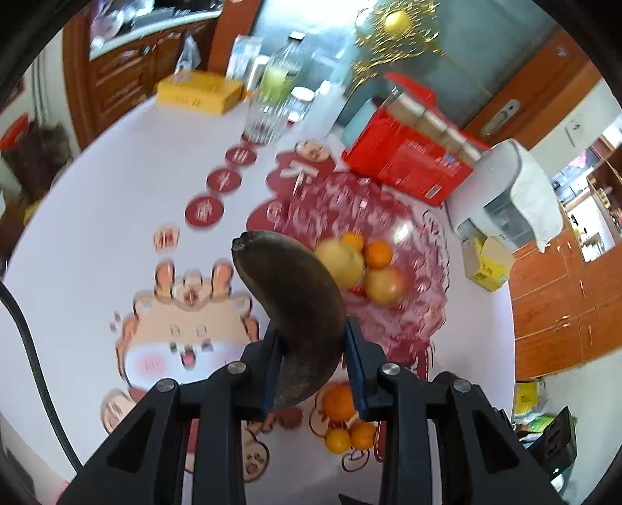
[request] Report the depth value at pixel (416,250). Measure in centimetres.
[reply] Estimated at 37.7 centimetres.
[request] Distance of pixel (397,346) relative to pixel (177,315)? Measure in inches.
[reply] Roughly 10.7 inches in a straight line.
